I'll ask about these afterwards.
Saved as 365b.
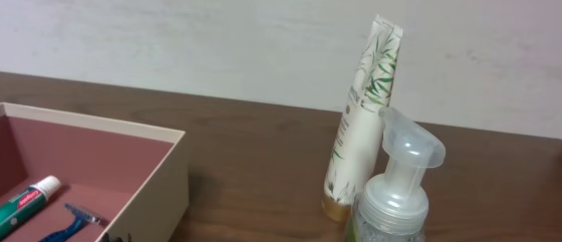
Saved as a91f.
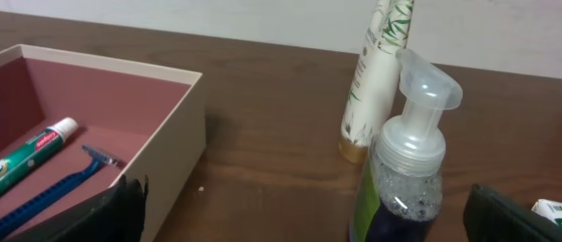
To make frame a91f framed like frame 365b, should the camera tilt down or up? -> Up.
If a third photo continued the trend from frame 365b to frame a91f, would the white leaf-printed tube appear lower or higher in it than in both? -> Higher.
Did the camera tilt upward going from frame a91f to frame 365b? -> Yes.
